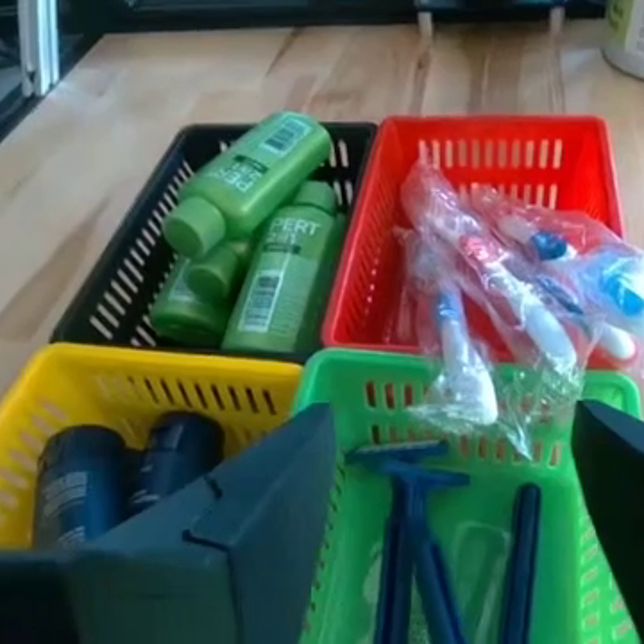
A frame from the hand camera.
Relative to the green basket seen at (371, 383), the gripper is on the right.
The yellow basket seen at (101, 385) is the target; the vertical direction the red basket seen at (537, 158) needs to travel in the image is down.
The red basket seen at (537, 158) is placed, relative to the green basket seen at (371, 383), to the right in this shot.
Moving the black basket seen at (104, 321) over to the red basket seen at (537, 158) requires a horizontal shift in the frame to the right.
To align with the gripper, the yellow basket seen at (101, 385) must be shifted in the image frame to the right.
In image terms, the vertical direction the red basket seen at (537, 158) must move to reach the black basket seen at (104, 321) is down.
The answer for where the red basket seen at (537, 158) is vertically in the image relative to the green basket seen at (371, 383) is up.
